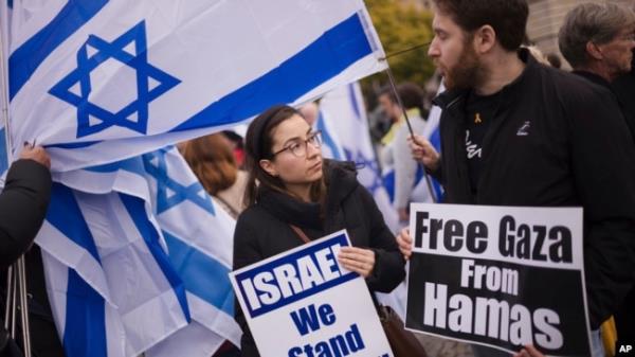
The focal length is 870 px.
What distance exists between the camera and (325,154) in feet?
24.7

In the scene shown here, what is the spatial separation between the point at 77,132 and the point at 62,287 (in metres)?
0.69

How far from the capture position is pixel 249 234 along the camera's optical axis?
3.56 meters

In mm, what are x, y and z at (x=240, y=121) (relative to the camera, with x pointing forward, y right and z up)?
(3855, -340, 253)

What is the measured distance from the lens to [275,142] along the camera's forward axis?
3711 millimetres

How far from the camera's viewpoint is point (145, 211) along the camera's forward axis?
160 inches

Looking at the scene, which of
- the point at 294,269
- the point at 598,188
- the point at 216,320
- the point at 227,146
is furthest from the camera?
the point at 227,146

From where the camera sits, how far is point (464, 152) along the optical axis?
114 inches

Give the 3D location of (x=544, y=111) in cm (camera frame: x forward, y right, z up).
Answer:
(268, 70, 21)

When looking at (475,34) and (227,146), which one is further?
(227,146)

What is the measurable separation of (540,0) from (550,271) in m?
10.6

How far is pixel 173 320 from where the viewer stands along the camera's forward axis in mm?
4152

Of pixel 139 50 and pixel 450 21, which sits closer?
pixel 450 21

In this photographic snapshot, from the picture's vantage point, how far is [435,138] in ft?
21.6

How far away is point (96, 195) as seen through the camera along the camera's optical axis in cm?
398

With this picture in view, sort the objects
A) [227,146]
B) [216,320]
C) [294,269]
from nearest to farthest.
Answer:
[294,269], [216,320], [227,146]

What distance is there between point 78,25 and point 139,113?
1.50ft

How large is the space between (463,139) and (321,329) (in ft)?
2.96

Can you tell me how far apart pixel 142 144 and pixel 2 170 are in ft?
1.97

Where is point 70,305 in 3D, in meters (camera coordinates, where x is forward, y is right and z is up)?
(3.84, -1.09, -0.56)

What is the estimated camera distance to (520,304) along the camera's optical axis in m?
2.65

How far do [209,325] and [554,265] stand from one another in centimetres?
226

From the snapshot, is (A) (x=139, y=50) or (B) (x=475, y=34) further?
(A) (x=139, y=50)
